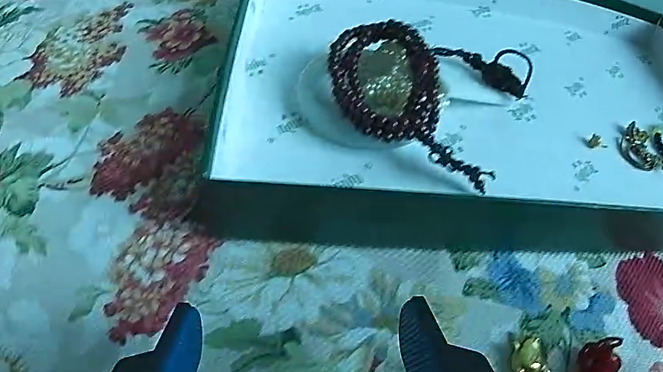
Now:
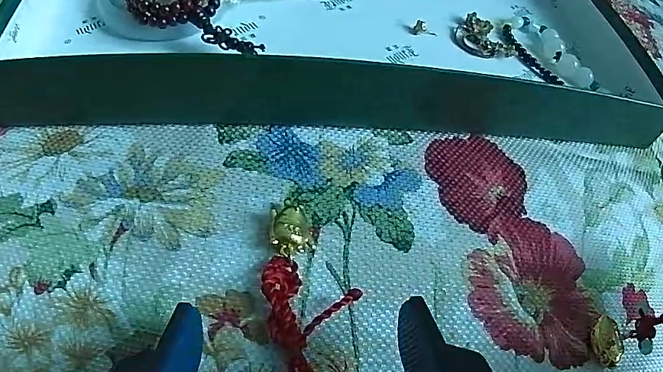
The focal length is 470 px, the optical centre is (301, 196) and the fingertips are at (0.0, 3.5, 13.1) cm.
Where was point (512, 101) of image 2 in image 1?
out of view
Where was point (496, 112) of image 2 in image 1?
out of view
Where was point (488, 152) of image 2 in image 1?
[658, 269]
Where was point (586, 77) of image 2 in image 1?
out of view
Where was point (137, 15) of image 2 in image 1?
[358, 125]
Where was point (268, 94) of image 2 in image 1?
[503, 229]
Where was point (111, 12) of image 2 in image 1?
[317, 112]
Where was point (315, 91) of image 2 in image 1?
[541, 229]
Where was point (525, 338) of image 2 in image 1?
out of view
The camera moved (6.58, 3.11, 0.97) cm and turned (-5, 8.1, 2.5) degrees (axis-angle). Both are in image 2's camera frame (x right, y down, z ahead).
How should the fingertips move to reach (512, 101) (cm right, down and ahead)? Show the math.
Same point in image 1: out of view, so can't triangulate
Depth ≈ 17.7 cm
Right of the camera ≈ 8.7 cm
Down from the camera ≈ -3.9 cm
From the fingertips = (right, down, depth) − fingertips = (8.7, -3.9, 17.7) − (0.0, 3.5, 13.1) = (8.7, -7.4, 4.6) cm
Between the fingers? no
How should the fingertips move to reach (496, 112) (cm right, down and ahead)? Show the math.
Same point in image 1: out of view, so can't triangulate
Depth ≈ 18.2 cm
Right of the camera ≈ 8.2 cm
Down from the camera ≈ -3.5 cm
From the fingertips = (right, down, depth) − fingertips = (8.2, -3.5, 18.2) − (0.0, 3.5, 13.1) = (8.2, -7.0, 5.1) cm
Between the fingers? no
